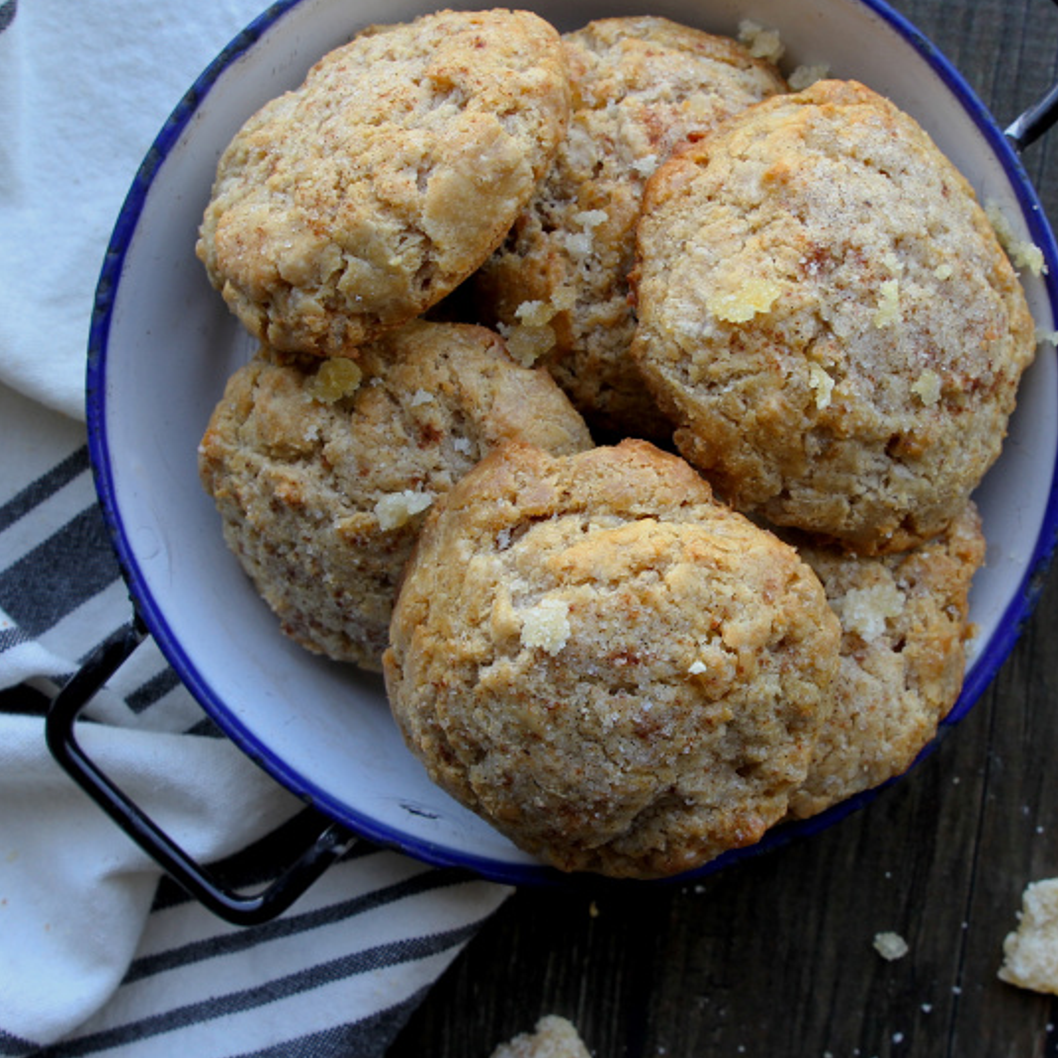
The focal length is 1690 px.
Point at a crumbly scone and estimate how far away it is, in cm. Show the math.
Pixel: (829, 319)
Edges: (760, 105), (906, 546)
Apparent size = √((906 - 760)² + (546 - 105)²) = 465 px
Real size ≈ 8.6 cm
Depth = focal length · real size / apparent size = 1690 · 8.6 / 465 = 31.3 cm
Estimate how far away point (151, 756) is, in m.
0.384
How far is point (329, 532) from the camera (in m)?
0.327
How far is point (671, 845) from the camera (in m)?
0.308
